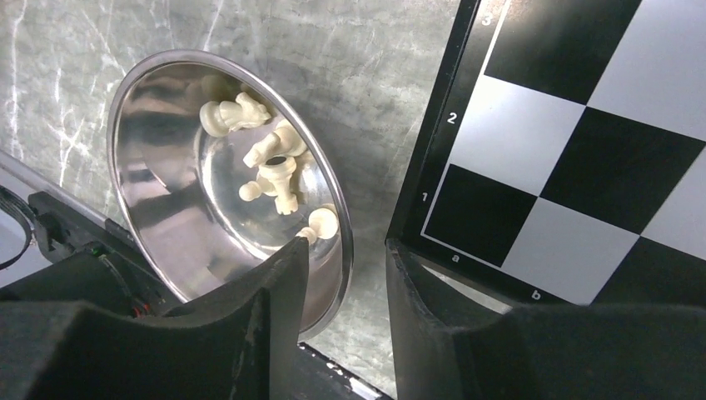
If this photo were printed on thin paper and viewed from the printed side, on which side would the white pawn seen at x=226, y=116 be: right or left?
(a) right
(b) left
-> (b)
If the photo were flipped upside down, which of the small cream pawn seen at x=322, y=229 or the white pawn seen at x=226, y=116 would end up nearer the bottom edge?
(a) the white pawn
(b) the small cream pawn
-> (a)
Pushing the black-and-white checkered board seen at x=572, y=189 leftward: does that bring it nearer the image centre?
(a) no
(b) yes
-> (b)
